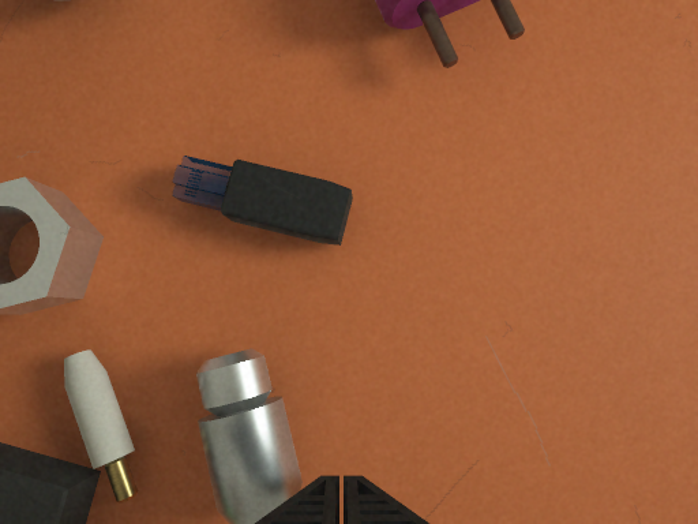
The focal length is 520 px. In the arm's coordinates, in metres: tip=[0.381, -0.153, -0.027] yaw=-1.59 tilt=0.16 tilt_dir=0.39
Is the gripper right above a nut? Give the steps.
Nut: pixel (57, 251)
Where the gripper would land: (345, 467)
Gap right in the image: about -0.073 m
Gap up in the image: about 0.057 m
Image right, in the arm's axes = (cos(yaw), sin(yaw)) = (cos(-1.59), sin(-1.59)) = (-0.019, -1.000)
Image up, in the arm's axes = (-sin(yaw), cos(yaw)) = (1.000, -0.019)
Move = gap right * image right + gap up * image up = -0.073 * (-0.019, -1.000) + 0.057 * (1.000, -0.019) = (0.058, 0.072) m
New position = tip + move = (0.381, -0.153) + (0.058, 0.072) = (0.439, -0.081) m
Length of the move = sqrt(0.058^2 + 0.072^2) = 0.092 m
Lined up (within 0.02 m)? 0.092 >= 0.02, so no
